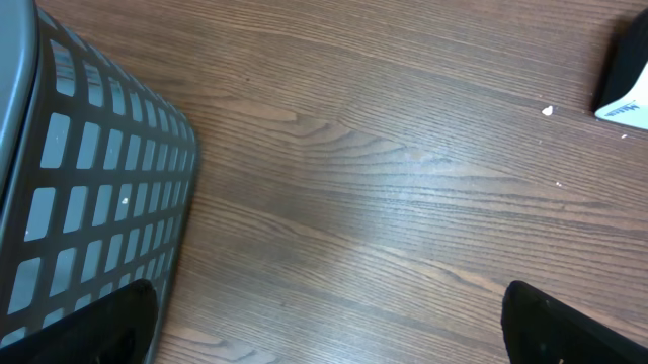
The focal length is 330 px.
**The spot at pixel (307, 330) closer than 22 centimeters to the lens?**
no

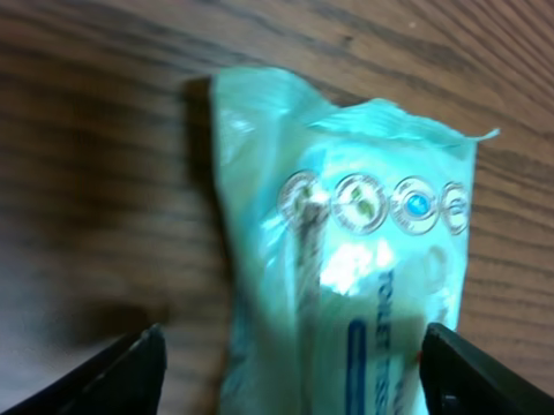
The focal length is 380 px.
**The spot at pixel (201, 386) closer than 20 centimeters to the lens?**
yes

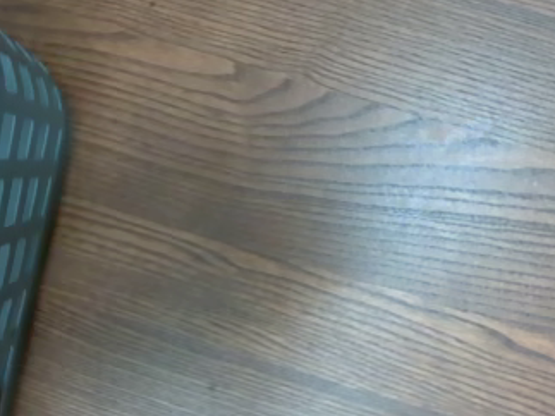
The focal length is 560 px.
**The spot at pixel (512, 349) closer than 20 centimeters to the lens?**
no

